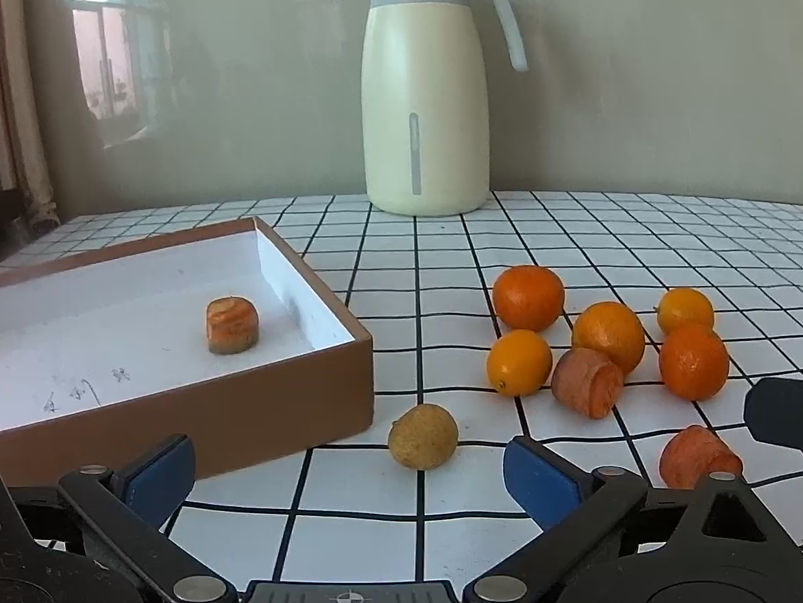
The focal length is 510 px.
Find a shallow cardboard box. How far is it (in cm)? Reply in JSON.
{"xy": [324, 386], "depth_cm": 20.1}
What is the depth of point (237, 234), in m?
0.369
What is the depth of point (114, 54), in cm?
57.6
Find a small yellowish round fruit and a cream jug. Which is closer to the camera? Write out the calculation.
Small yellowish round fruit: at (423, 436), depth ≈ 18.6 cm
Cream jug: at (425, 97), depth ≈ 44.4 cm
Comparison: 18.6 < 44.4
Closer to the camera: small yellowish round fruit
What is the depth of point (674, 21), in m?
0.476
